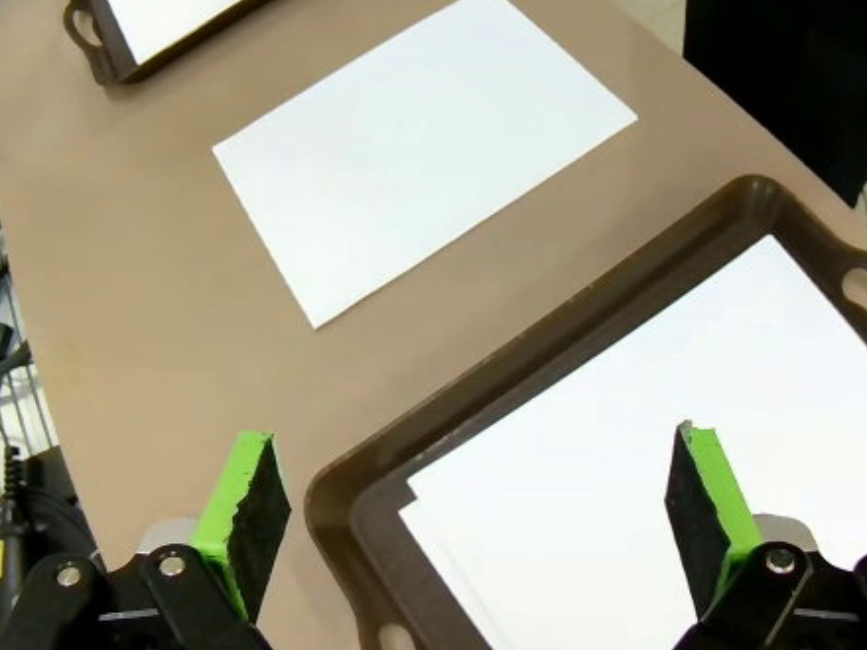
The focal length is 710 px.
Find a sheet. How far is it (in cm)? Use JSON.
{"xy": [371, 170], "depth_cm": 55.8}
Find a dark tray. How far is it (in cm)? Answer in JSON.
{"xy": [387, 582], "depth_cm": 40.1}
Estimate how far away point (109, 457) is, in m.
0.469
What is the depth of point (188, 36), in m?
0.638
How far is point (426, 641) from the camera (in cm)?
38.0
